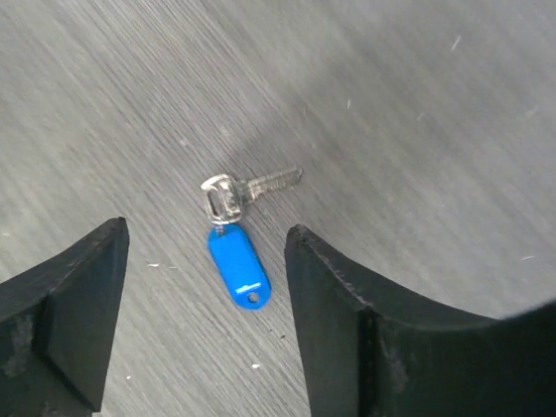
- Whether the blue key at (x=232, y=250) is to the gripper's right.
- yes
